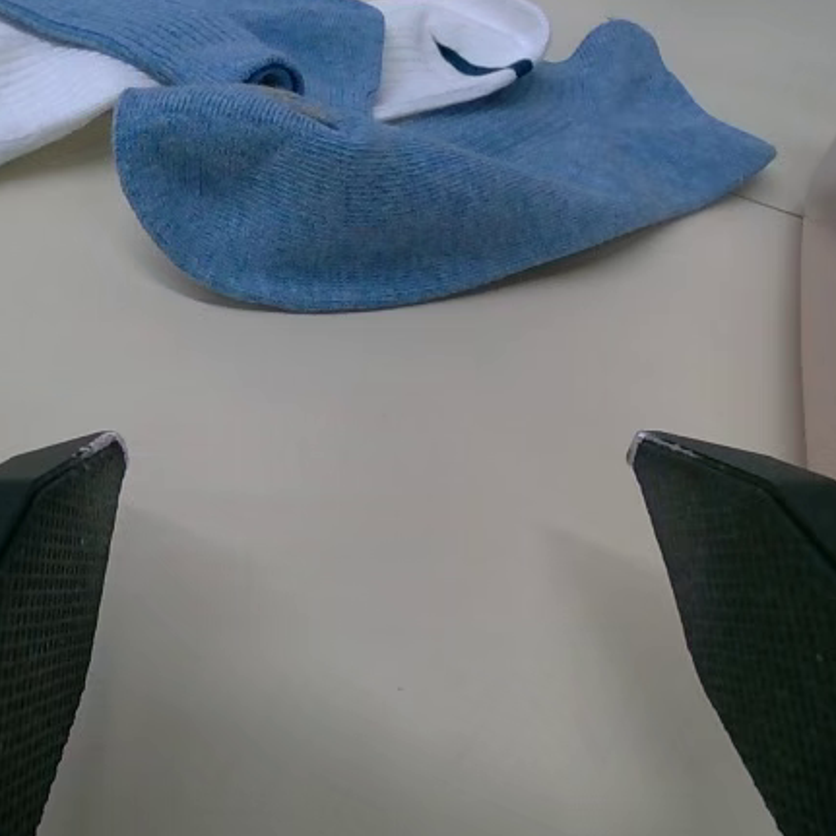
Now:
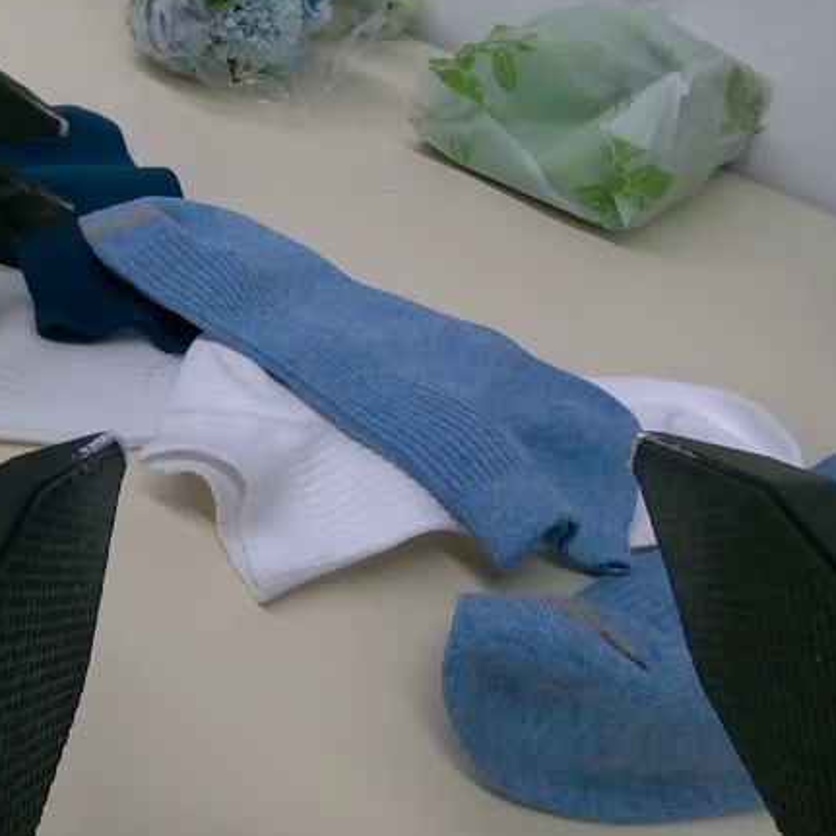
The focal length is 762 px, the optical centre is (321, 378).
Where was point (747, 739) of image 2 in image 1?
on the gripper
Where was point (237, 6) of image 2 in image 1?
out of view
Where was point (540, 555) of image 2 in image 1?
hidden
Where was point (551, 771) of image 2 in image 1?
[265, 264]
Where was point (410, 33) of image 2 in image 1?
out of view
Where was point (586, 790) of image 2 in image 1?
[308, 282]
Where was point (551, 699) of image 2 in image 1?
[245, 179]
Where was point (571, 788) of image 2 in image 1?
[291, 281]
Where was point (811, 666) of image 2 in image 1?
on the gripper
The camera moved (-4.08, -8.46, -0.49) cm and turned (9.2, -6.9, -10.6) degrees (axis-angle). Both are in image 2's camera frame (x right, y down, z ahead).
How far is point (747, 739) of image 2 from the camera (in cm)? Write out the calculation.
Match in image 1: it moves with the camera, so can't triangulate
Depth ~ 7.8 cm
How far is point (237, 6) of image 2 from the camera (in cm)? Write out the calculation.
Match in image 1: out of view, so can't triangulate
Depth ~ 42.5 cm
